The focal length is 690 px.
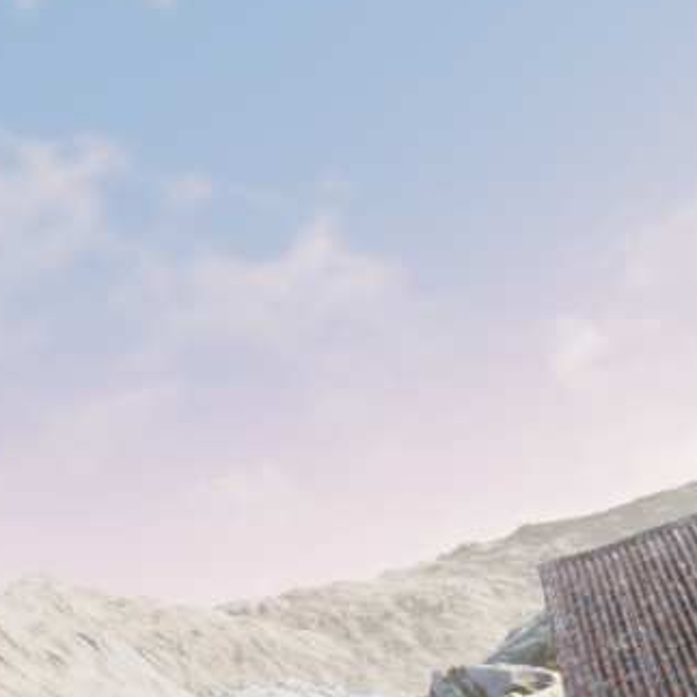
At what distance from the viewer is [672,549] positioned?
12877mm

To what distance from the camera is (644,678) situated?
10.7 m

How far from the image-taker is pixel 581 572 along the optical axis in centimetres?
1350

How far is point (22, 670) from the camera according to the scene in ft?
230

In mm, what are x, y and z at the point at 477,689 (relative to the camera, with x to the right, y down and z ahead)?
(5419, 13988, 26795)

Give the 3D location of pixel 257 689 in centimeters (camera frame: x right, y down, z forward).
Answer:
(-487, 1966, 3894)

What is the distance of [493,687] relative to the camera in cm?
2627

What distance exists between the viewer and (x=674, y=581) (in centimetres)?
1214

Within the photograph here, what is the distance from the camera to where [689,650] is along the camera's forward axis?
35.3 ft

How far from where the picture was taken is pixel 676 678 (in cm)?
1044

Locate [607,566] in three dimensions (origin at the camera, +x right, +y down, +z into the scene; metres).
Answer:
(5.35, 4.51, 13.32)

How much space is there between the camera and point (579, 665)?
1159 centimetres
